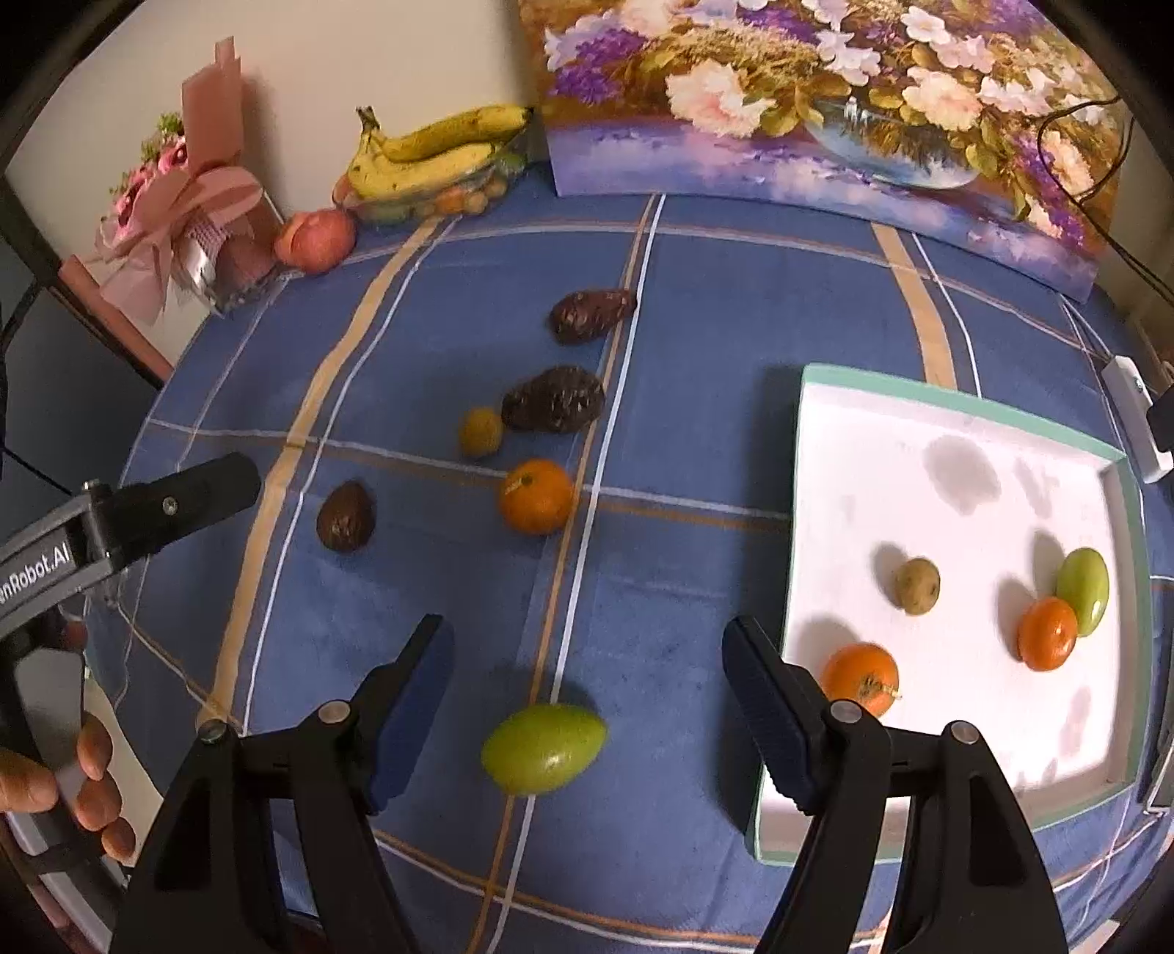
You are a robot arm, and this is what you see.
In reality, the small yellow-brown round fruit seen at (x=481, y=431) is 25 millimeters wide.
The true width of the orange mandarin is 36 millimeters.
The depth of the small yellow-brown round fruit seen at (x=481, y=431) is 237 millimeters.
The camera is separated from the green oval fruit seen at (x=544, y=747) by 156 millimeters.
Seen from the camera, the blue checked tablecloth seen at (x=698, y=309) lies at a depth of 264 millimeters.
